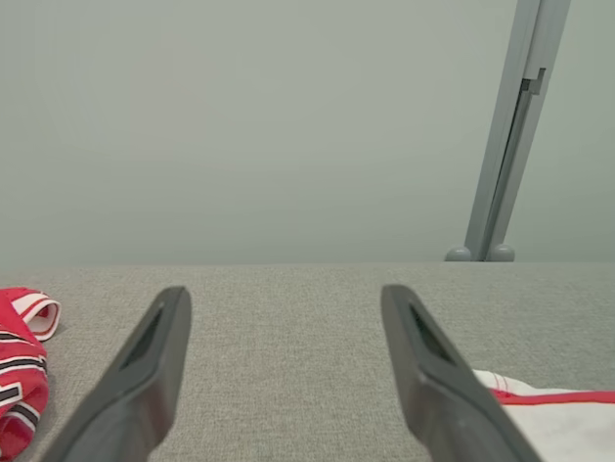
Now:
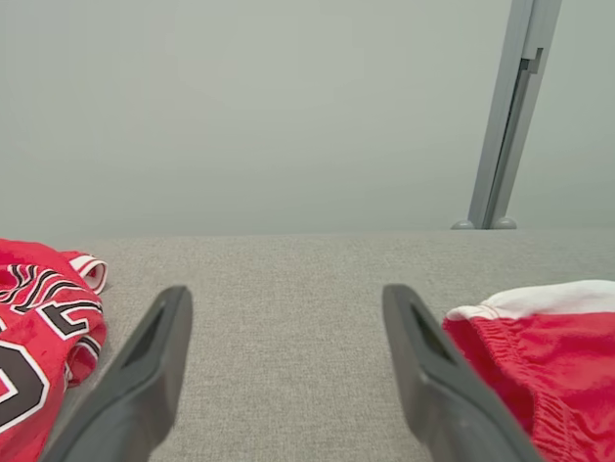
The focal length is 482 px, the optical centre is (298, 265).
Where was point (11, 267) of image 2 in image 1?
out of view
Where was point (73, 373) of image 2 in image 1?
[3, 449]
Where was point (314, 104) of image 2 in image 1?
[303, 122]
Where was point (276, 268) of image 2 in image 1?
[258, 308]
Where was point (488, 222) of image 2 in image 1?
[485, 250]
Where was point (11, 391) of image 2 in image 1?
out of view
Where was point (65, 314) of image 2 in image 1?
out of view
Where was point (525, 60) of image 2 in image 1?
[527, 80]
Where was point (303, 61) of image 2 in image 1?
[292, 76]
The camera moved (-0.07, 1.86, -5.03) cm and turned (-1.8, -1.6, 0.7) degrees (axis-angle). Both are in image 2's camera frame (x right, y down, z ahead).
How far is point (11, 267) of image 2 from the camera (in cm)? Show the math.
Match in image 1: out of view, so can't triangulate
Depth by eye ≈ 31.4 cm
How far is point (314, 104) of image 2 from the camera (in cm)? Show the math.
Match in image 1: (303, 122)
Lens distortion: small
With the camera's turn undone = (303, 122) rotated by (1.8, 1.6, -0.7) degrees = (315, 105)
Shift in x = 315 − 314 = 1 px, too small to triangulate
Depth by eye ≈ 68.1 cm
